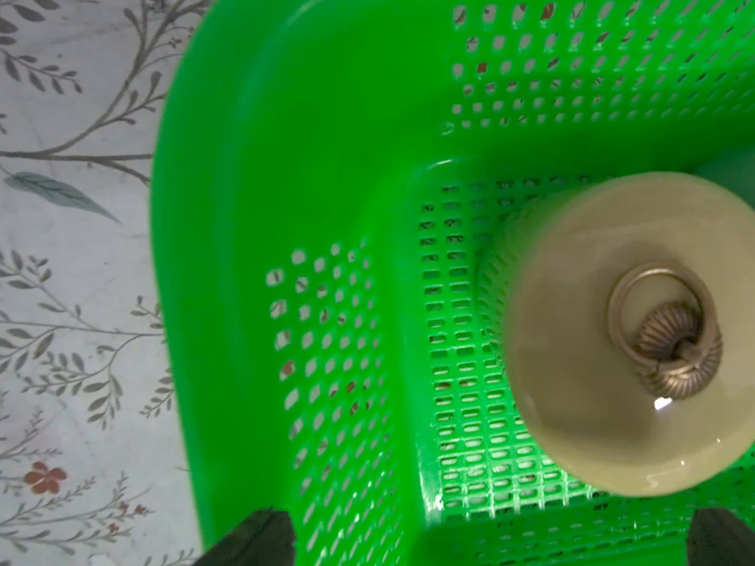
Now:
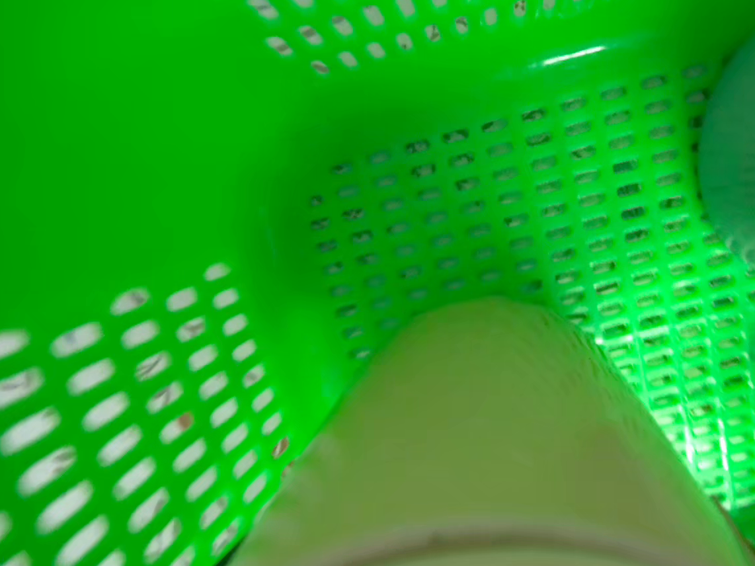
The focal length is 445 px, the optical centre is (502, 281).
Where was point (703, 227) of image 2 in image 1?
hidden
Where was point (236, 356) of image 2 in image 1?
[367, 303]
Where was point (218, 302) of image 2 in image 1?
[364, 262]
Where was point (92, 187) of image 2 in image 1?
[343, 169]
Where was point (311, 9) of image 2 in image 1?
[489, 91]
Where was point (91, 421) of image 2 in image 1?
[319, 317]
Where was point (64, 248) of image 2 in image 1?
[325, 203]
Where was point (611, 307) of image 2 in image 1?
hidden
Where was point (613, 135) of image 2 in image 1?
hidden
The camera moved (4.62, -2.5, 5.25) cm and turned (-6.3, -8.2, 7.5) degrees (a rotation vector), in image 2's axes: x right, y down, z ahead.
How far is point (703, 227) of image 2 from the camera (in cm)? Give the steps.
Match in image 1: hidden, so can't triangulate
Estimated depth: about 13.2 cm
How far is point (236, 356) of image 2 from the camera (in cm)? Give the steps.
Match in image 1: (367, 303)
Lens distortion: small
Without the rotation = (367, 303) rotated by (6.3, 8.2, -7.5) degrees = (435, 267)
Parallax in x = 435 - 236 = 199 px
Pixels from centre = 435 - 502 = -67 px
Depth = (focal length * move right - pixels from centre * move ahead) / parallax = (445 * 4.62 - (-67) * 5.25) / 199 = (2055.9 - (-351.75)) / 199 = 2407.65 / 199 = 12.1 cm
